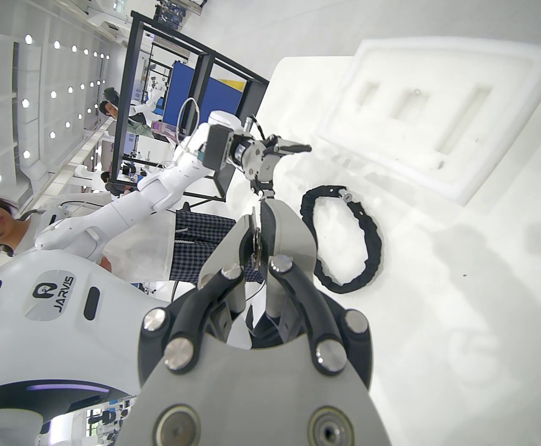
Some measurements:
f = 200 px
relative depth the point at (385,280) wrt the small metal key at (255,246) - 0.219 m
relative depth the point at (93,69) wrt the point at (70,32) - 0.787 m
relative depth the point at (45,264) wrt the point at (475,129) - 0.115 m
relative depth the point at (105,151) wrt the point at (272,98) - 4.380 m
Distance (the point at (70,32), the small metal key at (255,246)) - 7.230 m
